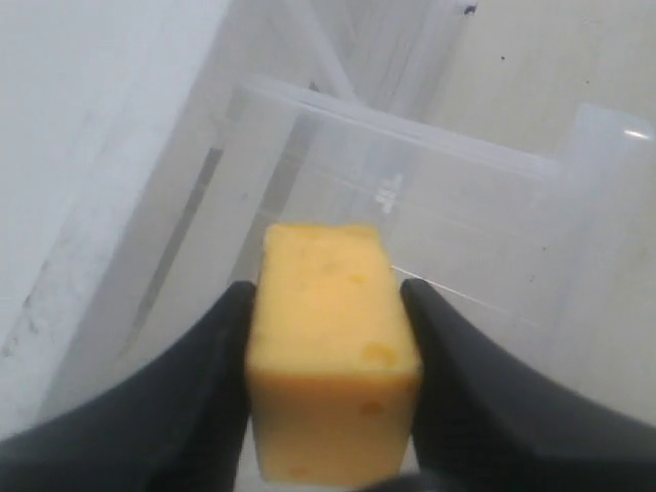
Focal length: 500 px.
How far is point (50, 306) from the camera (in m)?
0.133
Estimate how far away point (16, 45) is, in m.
0.183
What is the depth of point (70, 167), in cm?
15.1
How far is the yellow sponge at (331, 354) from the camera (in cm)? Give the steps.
Actual size ≈ 3.2 cm
Endpoints: (246, 352), (419, 357)
Size in the image = √((419 − 246)² + (357 − 352)²) = 173 px
Depth = focal length × actual size ÷ size in the image = 500 × 3.2 ÷ 173 = 9.2 cm
